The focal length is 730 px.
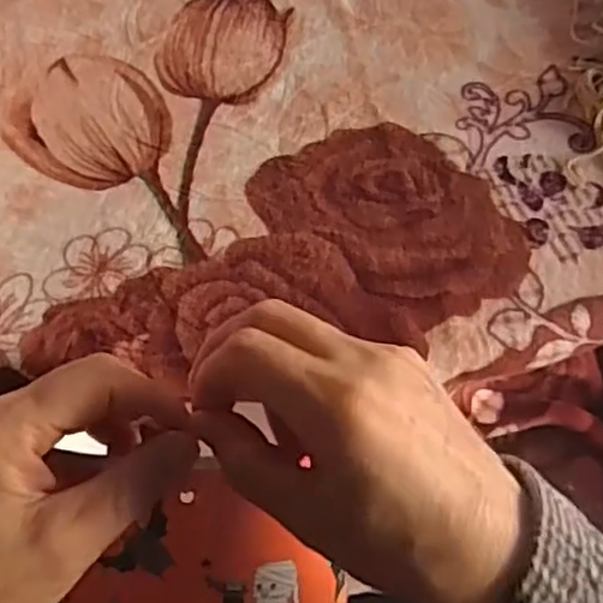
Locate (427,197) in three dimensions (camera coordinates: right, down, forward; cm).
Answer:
(8.0, -6.8, 47.2)

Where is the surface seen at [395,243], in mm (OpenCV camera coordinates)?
(58, -38, 456)

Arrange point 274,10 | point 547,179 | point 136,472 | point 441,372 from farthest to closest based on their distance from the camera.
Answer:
point 274,10
point 547,179
point 441,372
point 136,472

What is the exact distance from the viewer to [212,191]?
47.5cm

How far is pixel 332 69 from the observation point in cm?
52.5

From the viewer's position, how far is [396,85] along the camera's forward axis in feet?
1.69

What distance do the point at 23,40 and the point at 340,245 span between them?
0.997 feet

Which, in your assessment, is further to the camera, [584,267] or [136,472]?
[584,267]

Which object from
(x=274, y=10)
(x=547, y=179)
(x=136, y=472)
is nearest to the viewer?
(x=136, y=472)

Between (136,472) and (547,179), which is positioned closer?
(136,472)

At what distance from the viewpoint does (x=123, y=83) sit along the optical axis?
0.52 meters

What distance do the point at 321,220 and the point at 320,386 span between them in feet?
0.82

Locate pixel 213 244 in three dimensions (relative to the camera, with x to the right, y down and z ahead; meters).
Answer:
(-0.055, -0.037, 0.455)

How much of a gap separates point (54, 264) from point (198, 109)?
0.15 m

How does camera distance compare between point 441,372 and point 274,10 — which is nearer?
point 441,372

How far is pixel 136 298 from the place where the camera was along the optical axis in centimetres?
43.6

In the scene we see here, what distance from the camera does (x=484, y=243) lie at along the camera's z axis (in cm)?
45.6

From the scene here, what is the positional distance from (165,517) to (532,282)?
0.26 metres

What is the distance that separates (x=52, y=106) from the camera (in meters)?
0.51

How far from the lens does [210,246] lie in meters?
0.45

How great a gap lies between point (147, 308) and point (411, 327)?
0.506ft

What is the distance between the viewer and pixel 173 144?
491mm

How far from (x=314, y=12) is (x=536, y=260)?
0.26 meters
